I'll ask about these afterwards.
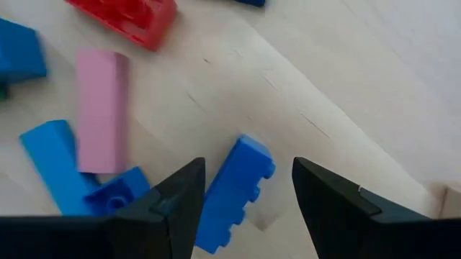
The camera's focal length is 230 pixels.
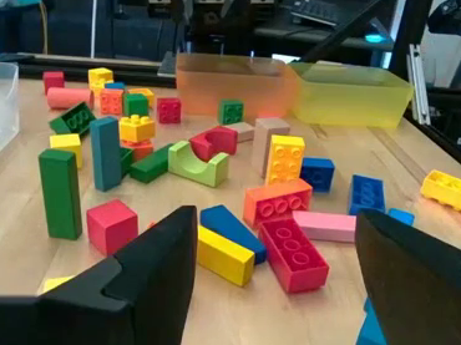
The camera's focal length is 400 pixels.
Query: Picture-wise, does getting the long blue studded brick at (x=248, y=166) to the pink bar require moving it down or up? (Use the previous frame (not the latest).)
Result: up
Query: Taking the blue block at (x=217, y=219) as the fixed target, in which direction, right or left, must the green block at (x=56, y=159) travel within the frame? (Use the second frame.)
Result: right
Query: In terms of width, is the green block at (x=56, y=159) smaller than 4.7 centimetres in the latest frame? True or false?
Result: true
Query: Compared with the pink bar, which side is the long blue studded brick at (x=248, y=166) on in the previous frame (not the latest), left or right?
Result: right
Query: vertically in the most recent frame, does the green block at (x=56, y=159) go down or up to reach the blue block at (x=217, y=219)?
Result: down
